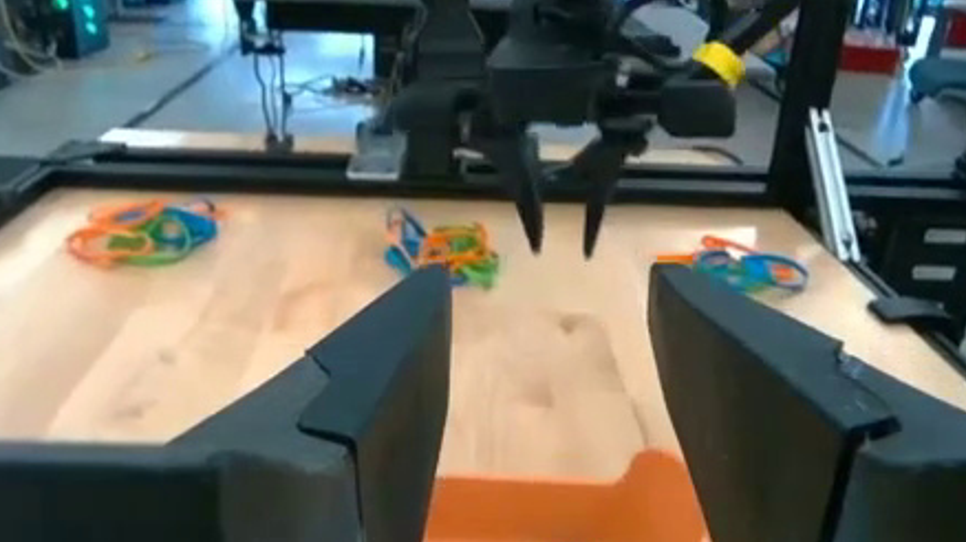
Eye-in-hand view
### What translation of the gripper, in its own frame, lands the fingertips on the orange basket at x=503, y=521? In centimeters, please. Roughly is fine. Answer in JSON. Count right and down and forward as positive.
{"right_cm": 0, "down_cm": 20, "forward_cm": 15}

